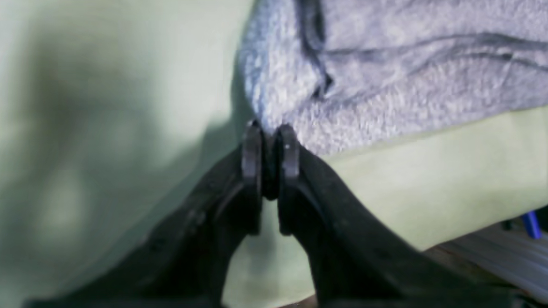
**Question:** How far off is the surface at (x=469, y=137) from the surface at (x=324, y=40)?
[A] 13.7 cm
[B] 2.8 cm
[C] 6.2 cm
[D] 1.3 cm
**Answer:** [A]

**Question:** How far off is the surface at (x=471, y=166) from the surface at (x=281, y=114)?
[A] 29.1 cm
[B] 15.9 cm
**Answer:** [B]

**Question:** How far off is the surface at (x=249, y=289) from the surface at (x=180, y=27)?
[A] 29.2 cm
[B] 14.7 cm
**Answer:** [B]

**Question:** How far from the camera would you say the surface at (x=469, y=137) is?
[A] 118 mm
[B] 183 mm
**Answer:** [B]

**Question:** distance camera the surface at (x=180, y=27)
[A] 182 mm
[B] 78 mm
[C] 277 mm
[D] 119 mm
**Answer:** [D]

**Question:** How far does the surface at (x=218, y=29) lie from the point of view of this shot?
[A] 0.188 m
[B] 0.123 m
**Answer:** [B]

